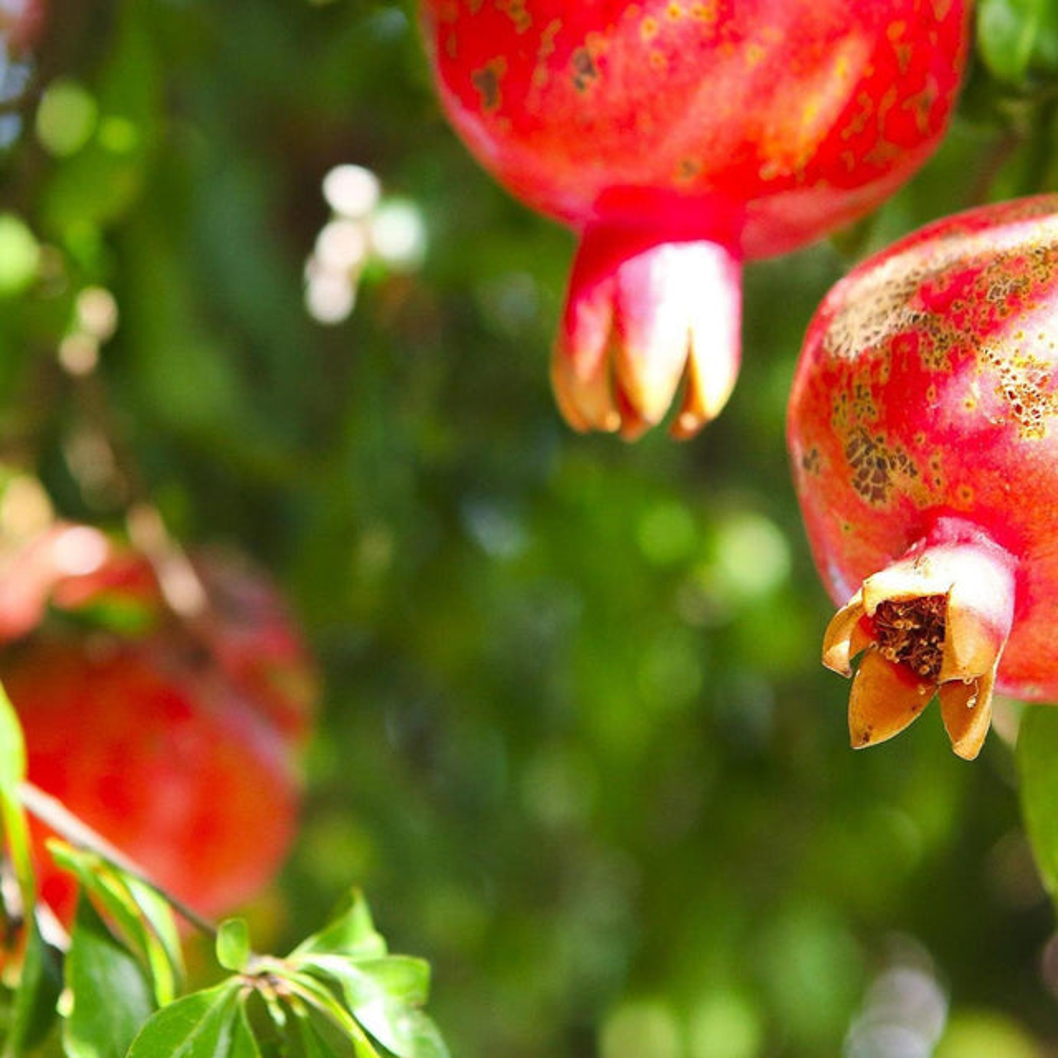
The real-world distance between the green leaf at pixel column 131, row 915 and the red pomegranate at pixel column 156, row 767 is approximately 7.4 inches.
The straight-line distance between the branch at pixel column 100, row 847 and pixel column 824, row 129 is 6.6 inches.
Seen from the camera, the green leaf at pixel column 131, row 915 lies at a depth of 18.7 inches.
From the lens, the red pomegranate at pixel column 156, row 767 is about 26.0 inches away.
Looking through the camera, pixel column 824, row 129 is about 17.7 inches away.
